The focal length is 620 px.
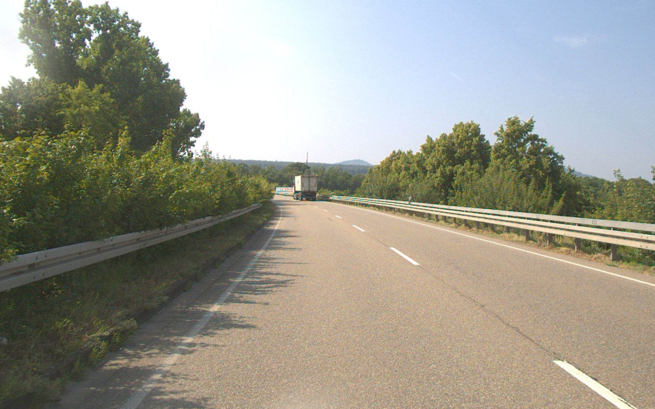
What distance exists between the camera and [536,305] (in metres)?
8.47

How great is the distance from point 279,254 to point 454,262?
4356mm

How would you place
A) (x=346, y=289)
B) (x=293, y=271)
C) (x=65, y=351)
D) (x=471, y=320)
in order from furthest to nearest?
(x=293, y=271) → (x=346, y=289) → (x=471, y=320) → (x=65, y=351)

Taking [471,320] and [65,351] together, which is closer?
[65,351]

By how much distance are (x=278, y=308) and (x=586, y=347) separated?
150 inches

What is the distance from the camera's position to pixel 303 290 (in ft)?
32.1

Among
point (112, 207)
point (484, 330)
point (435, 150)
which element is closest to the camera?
point (484, 330)

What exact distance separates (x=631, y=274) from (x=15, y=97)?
4072 cm

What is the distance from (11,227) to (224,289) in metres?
4.79

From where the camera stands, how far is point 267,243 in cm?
1874

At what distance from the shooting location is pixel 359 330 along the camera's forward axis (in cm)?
701

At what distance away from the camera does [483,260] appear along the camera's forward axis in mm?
13935

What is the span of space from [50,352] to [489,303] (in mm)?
5719

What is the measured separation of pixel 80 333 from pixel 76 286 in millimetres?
2215

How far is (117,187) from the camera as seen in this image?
26.6 ft

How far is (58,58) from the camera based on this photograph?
249 ft

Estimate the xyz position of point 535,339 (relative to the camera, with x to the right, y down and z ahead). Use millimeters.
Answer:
(2196, 1351, 6563)

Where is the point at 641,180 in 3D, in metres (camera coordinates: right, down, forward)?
(9.37, -0.69, 18.54)

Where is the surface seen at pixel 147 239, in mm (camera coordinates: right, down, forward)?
(-3168, 587, 10900)

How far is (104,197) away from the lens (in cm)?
851

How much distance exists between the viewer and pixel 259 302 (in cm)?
877

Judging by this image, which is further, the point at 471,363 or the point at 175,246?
the point at 175,246
